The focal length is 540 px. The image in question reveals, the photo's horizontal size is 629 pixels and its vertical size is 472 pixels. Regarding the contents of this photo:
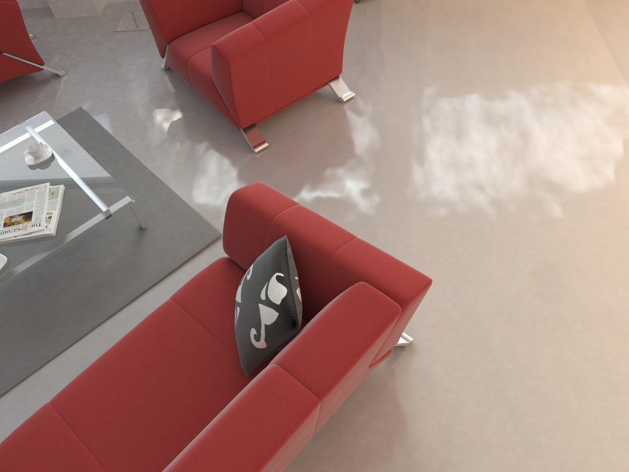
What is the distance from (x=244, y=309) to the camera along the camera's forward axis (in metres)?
2.07

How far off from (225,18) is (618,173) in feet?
8.75

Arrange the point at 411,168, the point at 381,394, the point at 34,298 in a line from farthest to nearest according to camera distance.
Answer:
the point at 411,168 > the point at 34,298 > the point at 381,394

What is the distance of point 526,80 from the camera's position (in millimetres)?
3617

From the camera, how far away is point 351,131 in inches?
136

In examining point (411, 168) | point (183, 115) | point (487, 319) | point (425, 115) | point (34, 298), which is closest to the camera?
point (487, 319)

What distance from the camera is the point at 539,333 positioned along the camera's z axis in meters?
2.49

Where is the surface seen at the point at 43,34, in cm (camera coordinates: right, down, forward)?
(-227, -169, 456)

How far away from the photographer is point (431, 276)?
2733 mm

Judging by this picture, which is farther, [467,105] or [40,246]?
[467,105]

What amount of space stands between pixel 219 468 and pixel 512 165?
2.40m

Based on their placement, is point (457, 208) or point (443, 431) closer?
point (443, 431)

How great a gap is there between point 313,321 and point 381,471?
79cm

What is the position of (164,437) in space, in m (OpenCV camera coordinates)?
(-0.54, 0.73, 1.97)

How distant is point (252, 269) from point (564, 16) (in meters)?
3.34

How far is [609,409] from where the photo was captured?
226 centimetres

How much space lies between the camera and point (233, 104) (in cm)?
322

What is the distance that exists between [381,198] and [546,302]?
103cm

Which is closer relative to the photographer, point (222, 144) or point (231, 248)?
point (231, 248)

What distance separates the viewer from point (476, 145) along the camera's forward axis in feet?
10.8

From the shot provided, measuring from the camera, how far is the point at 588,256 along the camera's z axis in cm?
272

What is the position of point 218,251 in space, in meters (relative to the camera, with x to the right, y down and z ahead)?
(-0.52, 0.08, 2.96)

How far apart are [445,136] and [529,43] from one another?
1.16 m
